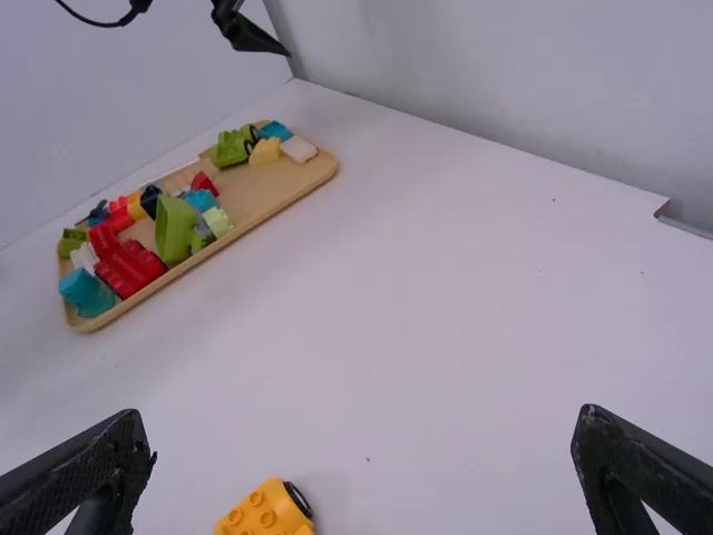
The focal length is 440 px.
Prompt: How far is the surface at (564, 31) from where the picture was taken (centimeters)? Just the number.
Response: 39.6

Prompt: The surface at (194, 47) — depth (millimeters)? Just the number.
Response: 732

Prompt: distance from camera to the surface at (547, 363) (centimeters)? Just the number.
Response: 30.6

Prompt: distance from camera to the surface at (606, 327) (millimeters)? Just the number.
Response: 312

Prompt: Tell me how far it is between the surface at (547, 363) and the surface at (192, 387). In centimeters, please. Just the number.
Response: 29.3

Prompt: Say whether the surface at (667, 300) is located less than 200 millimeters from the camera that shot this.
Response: No

